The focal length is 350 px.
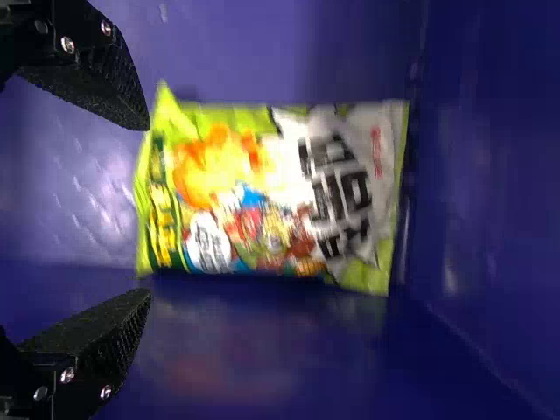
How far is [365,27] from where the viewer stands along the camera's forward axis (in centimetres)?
32.5

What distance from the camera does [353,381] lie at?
0.599 ft

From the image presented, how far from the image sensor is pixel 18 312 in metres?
0.23

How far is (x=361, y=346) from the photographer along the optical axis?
21.9 cm

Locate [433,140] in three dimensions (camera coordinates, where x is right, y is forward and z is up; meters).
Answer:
(0.128, 0.293, 0.058)

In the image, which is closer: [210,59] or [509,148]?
[509,148]

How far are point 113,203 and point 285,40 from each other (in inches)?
8.99

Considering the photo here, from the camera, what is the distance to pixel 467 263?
23.5 centimetres

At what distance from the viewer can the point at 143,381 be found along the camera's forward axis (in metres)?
0.17

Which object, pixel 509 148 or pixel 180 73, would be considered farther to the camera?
pixel 180 73

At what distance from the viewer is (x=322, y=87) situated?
1.073 feet

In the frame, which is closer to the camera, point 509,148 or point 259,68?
point 509,148

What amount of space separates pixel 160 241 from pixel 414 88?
0.27 meters

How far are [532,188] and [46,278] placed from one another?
361mm

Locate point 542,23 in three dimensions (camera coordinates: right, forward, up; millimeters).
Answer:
(139, 185, 100)

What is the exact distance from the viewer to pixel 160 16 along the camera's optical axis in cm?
32.9

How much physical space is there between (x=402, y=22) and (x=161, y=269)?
0.32 m

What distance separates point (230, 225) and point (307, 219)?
6.3cm

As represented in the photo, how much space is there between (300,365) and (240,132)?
0.18 metres

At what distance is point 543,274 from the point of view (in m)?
0.17

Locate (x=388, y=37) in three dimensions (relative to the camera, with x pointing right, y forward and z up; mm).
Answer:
(100, 325, 163)
